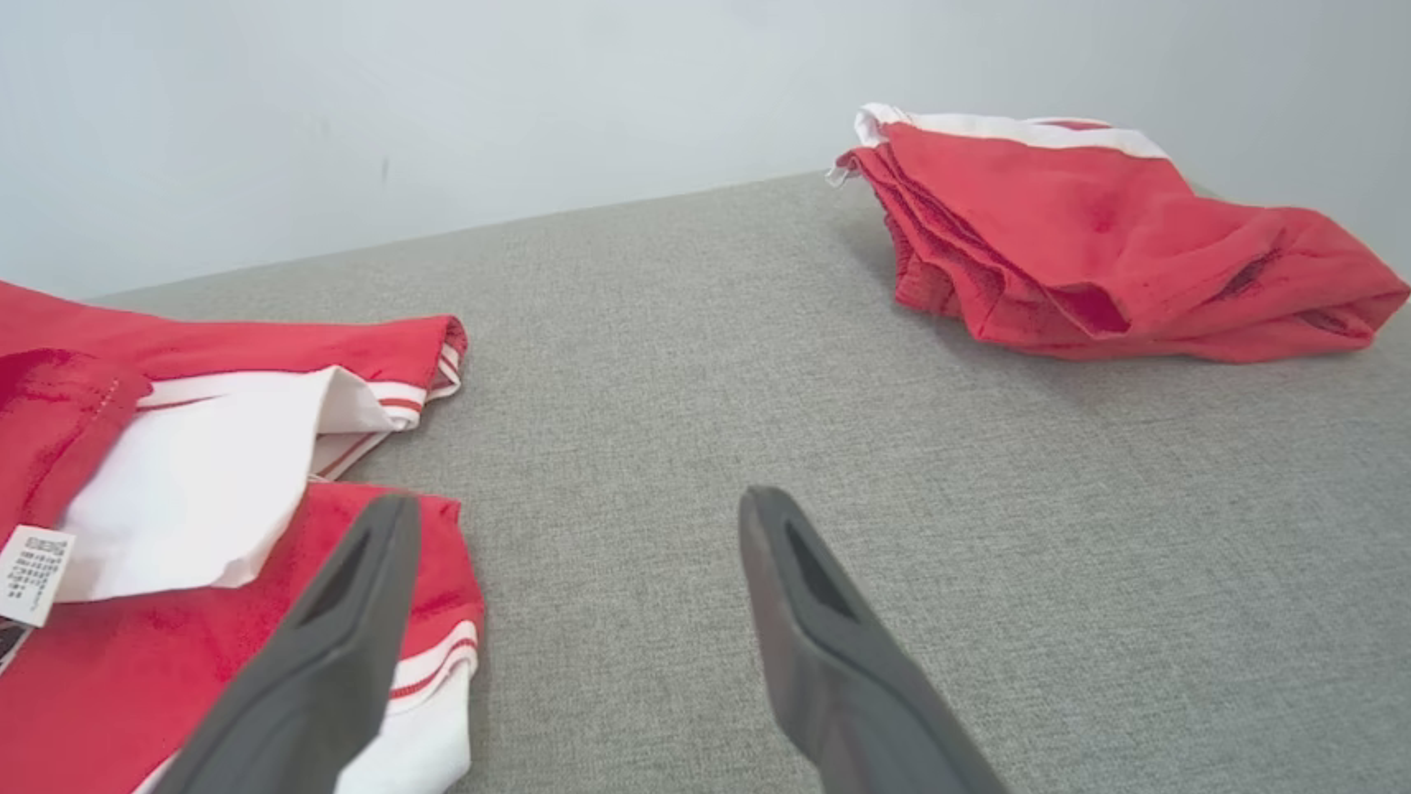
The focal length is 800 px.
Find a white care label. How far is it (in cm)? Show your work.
Pixel: (17, 590)
Endpoints: (5, 617), (39, 528)
Size in the image = sqrt((39 - 5)**2 + (617 - 528)**2) = 95 px
True size ~ 2.6 cm
Distance from the camera = focal length * true size / size in the image = 800 * 2.6 / 95 = 21.9 cm
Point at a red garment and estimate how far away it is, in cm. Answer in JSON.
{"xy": [1062, 244], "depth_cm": 28.2}
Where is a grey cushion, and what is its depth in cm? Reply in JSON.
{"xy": [1260, 590], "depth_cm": 20.6}
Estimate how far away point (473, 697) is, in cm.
21.2
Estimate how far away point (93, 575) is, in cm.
22.3
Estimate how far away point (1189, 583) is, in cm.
21.0
